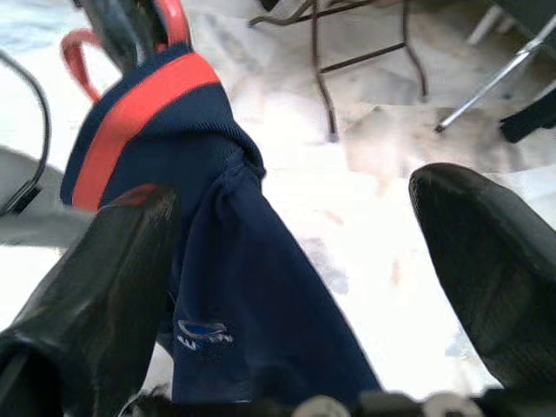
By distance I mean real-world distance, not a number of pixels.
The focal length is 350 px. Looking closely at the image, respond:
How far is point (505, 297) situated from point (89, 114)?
0.133 meters

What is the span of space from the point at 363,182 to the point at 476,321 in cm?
87.2

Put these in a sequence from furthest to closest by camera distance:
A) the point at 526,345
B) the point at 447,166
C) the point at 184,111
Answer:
the point at 184,111
the point at 447,166
the point at 526,345

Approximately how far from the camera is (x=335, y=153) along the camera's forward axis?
0.942 metres

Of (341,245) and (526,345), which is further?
(341,245)

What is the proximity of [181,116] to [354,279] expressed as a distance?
788 mm

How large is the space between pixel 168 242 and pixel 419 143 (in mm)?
1007

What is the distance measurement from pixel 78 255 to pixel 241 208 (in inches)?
2.62

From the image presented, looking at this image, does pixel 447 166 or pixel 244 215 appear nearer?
pixel 447 166

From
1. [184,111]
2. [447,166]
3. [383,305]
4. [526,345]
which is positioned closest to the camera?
[526,345]

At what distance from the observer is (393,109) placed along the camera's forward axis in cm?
102.3

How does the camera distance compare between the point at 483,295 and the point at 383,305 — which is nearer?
the point at 483,295

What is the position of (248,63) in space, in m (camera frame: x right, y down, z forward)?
(-0.086, -0.410, 1.018)

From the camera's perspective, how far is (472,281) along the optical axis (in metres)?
0.074

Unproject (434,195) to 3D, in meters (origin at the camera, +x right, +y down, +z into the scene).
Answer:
(0.040, -0.002, 0.088)

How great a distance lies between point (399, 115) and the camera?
1.015m

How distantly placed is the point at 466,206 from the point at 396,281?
84.0cm

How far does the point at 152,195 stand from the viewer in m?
0.081

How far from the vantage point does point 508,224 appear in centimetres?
6.5

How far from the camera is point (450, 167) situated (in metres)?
0.089

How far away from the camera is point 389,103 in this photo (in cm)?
102.7

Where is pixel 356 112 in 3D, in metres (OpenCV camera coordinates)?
(0.224, -0.264, 1.003)

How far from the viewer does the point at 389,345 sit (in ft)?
2.641
